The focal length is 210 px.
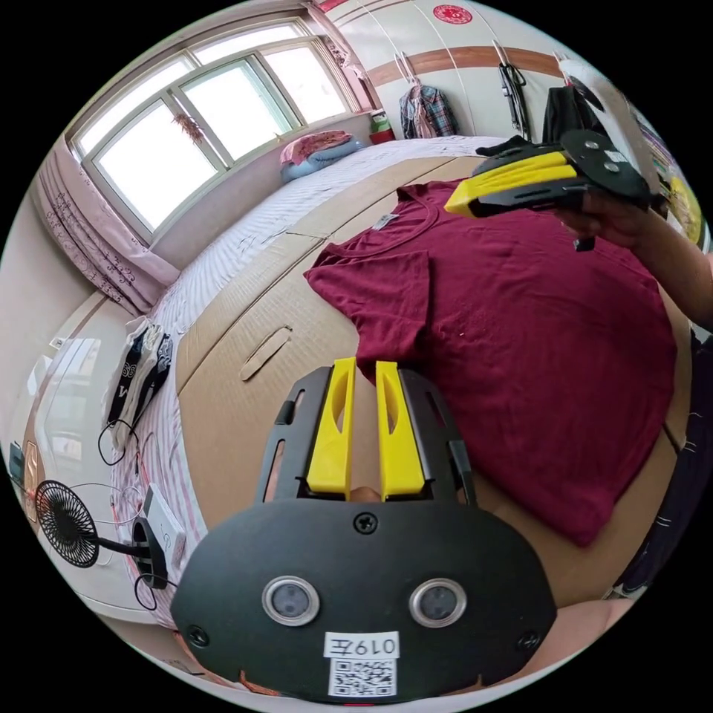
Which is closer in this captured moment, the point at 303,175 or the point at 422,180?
the point at 422,180

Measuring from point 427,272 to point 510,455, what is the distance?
29.2cm

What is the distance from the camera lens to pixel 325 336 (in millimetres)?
356

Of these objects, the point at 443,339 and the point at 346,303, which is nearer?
the point at 443,339

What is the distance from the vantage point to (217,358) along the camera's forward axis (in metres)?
0.467

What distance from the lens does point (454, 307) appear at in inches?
11.10

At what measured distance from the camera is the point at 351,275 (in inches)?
15.37

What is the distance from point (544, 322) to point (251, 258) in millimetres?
1080

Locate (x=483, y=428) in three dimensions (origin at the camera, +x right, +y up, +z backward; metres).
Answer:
(0.136, -0.073, -0.199)

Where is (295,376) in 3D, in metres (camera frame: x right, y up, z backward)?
(-0.105, -0.025, -0.337)

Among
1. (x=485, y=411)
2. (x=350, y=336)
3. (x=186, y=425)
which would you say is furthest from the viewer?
(x=186, y=425)

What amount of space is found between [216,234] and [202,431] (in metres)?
2.621

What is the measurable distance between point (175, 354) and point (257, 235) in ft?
2.688

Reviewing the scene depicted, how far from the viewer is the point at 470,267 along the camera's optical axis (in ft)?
0.994

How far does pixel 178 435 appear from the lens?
408 millimetres

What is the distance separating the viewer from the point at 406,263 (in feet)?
1.151

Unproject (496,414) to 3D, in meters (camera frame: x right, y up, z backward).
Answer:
(0.153, -0.059, -0.200)

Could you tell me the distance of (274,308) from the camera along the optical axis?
18.30 inches

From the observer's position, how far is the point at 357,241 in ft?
1.528

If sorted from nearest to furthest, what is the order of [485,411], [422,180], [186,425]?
[485,411]
[186,425]
[422,180]

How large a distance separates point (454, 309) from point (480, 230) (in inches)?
8.90

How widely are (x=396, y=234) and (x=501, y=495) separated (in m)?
0.508

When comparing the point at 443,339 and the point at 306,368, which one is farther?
the point at 306,368
